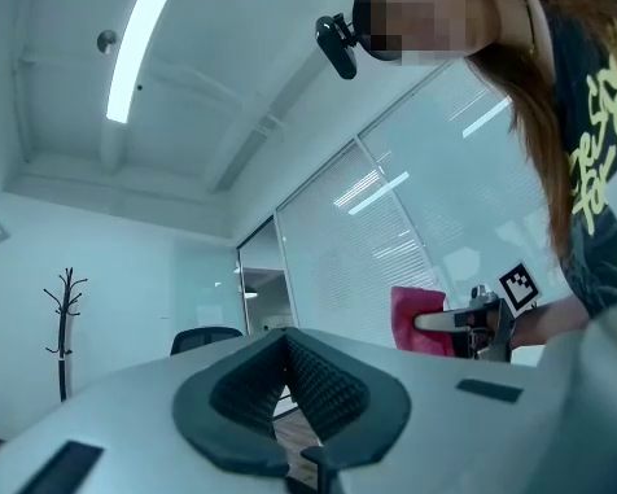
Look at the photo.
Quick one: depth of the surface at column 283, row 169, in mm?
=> 2022 millimetres from the camera.
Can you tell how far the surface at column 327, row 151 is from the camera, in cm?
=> That's 162.0 centimetres.
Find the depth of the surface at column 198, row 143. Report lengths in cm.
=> 205.9 centimetres from the camera.
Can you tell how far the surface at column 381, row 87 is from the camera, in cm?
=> The camera is 128.3 centimetres from the surface at column 381, row 87.
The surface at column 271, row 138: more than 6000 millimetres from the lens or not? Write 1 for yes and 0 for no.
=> 0
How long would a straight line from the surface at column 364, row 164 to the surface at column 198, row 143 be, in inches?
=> About 81.8 inches.
